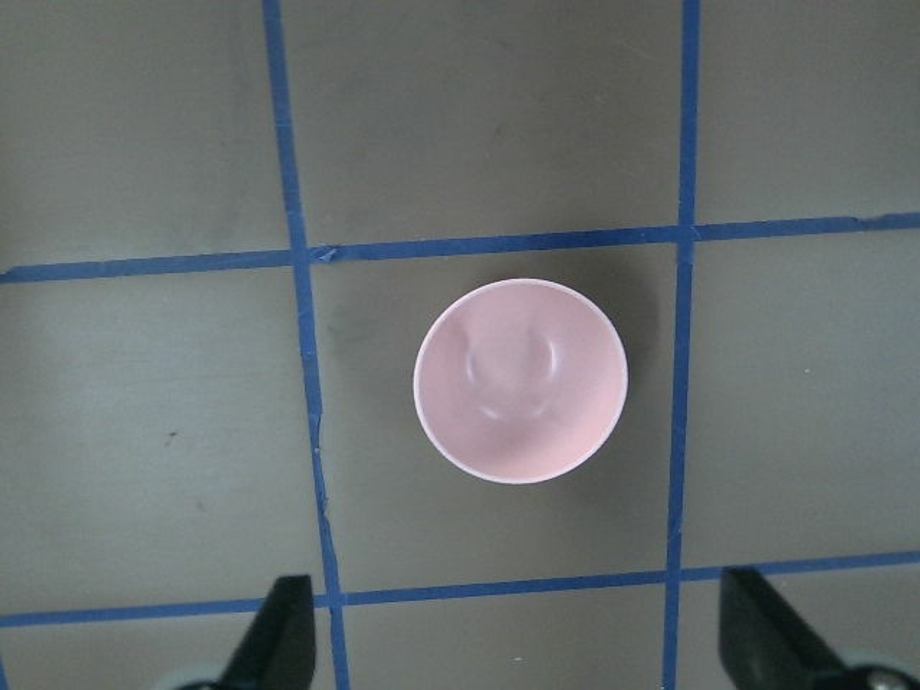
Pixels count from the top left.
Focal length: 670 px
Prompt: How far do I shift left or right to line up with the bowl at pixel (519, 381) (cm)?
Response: 2.1 centimetres to the right

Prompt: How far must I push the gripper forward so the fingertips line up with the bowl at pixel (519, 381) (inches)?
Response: approximately 10.3 inches

